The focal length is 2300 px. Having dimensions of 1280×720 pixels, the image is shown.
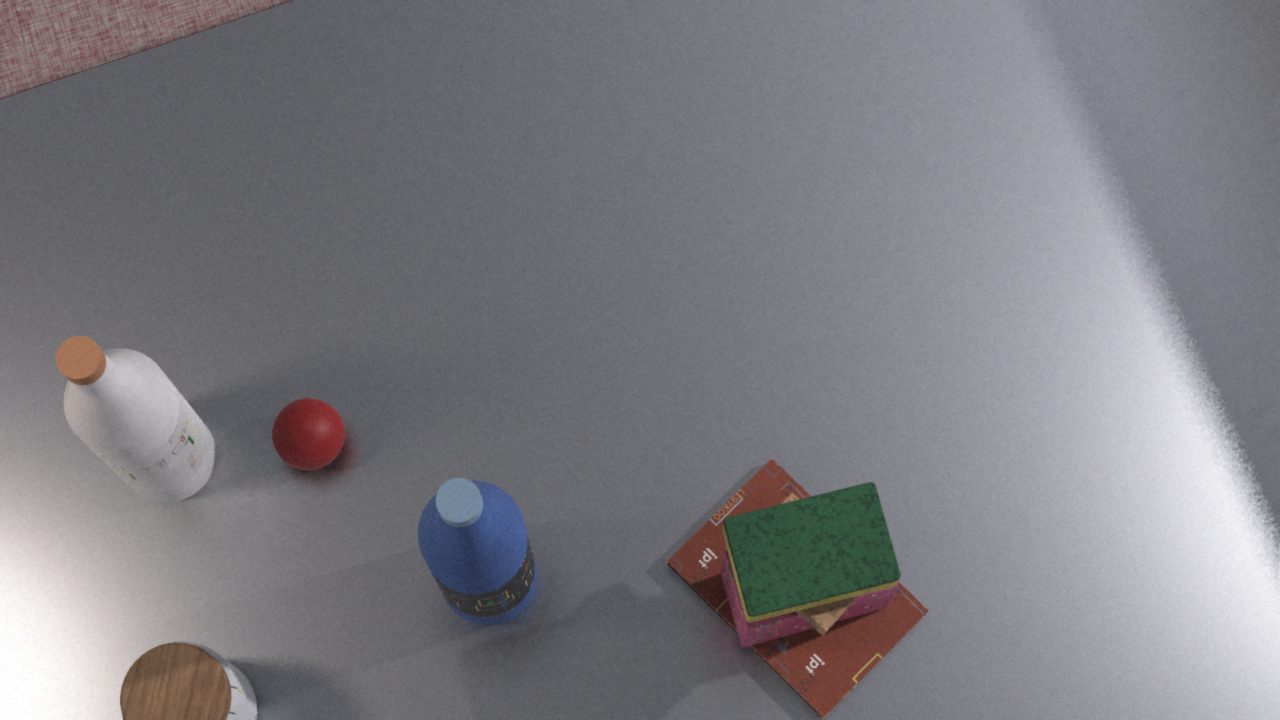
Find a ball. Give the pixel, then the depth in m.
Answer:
[308,434], 1.780 m

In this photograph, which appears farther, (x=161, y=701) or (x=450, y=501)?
(x=161, y=701)

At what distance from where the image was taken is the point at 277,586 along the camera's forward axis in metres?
1.80

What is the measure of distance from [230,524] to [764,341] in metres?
0.45

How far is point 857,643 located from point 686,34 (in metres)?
0.53

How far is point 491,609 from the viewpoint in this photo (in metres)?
1.73

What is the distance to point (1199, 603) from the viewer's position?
1.80 m

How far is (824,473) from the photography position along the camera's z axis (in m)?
1.83

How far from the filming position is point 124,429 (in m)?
1.63

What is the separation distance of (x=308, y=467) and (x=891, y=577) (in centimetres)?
47.2

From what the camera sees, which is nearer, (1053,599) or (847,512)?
(847,512)

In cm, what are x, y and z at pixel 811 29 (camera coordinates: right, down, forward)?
(14.4, -27.7, 192.6)

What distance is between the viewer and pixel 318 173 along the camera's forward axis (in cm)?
189.4

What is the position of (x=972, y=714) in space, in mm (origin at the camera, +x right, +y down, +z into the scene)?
(257, 274, 1778)

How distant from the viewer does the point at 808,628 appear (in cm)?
177.2

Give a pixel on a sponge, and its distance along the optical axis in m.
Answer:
(810, 552), 1.638 m

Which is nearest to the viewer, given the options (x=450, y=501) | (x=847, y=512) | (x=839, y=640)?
(x=450, y=501)

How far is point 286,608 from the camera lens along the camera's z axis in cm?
180.1

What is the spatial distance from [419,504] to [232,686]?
22.1cm
